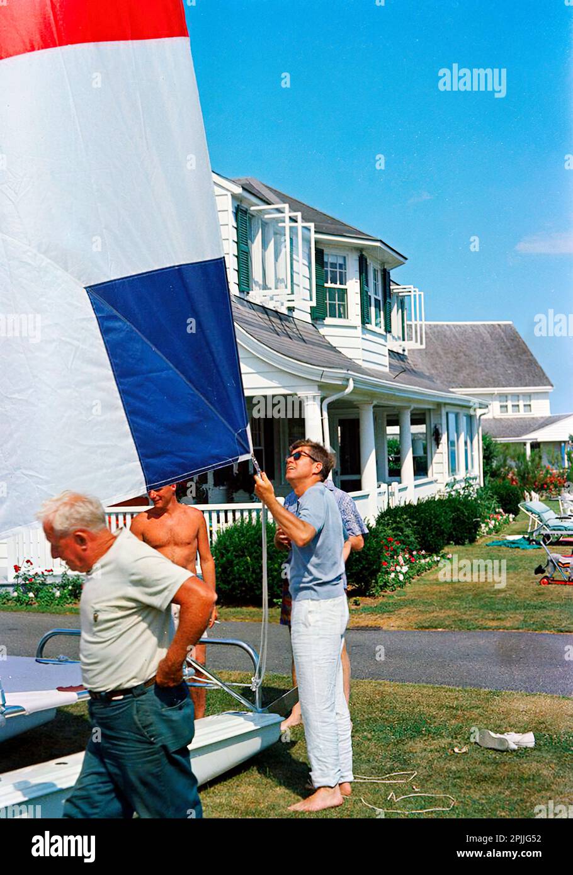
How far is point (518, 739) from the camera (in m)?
6.277
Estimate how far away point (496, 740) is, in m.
6.207
